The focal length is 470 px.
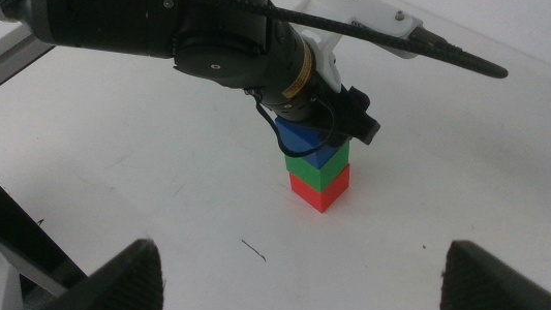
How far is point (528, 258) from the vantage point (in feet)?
1.615

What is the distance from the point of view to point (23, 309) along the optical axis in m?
0.529

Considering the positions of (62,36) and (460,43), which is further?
(460,43)

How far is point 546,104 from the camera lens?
1.981ft

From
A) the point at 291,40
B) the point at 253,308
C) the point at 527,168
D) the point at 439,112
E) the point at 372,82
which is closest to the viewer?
the point at 291,40

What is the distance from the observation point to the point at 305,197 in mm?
546

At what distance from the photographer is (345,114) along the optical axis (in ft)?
1.239

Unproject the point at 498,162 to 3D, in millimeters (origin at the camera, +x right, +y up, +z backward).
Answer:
(265, -9, -561)

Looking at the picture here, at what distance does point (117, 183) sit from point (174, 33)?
0.392 meters

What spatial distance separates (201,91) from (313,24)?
425mm

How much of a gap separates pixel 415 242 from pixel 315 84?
0.260 m

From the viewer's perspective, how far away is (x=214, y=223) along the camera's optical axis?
54.7 cm

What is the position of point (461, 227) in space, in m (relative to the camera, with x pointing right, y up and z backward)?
(0.204, -0.080, -0.518)

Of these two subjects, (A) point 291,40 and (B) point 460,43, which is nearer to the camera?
(A) point 291,40

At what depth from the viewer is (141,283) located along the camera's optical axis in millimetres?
102

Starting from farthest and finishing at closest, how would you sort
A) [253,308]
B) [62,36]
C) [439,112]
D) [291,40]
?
[439,112], [253,308], [291,40], [62,36]

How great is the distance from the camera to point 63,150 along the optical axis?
0.629m

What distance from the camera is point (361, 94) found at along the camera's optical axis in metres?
0.386

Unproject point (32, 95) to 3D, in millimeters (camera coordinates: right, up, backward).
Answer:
(-361, 89, -694)

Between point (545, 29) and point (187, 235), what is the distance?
53.1 centimetres

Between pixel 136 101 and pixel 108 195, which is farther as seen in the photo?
pixel 136 101

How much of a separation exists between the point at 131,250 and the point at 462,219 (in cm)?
48.4

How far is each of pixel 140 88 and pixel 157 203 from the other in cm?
20.1
